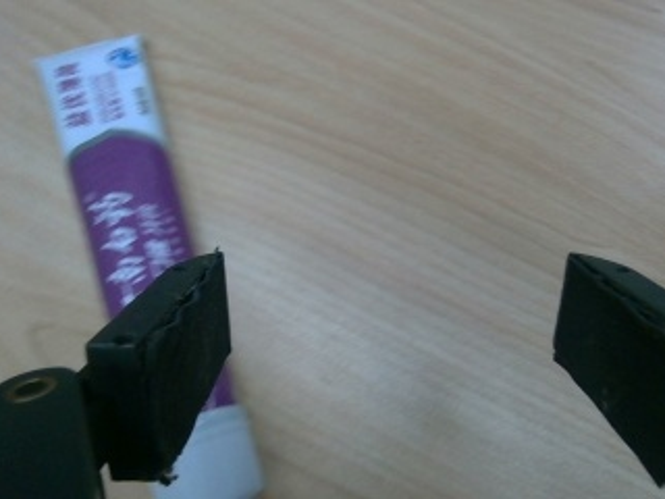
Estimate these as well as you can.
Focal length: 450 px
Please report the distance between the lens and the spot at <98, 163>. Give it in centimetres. 16.0 centimetres
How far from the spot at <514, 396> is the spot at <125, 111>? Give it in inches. 6.9 inches
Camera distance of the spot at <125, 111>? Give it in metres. 0.176 metres
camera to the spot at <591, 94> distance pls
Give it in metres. 0.206 metres
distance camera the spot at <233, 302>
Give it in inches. 6.4 inches
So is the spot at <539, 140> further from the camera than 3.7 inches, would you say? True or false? true
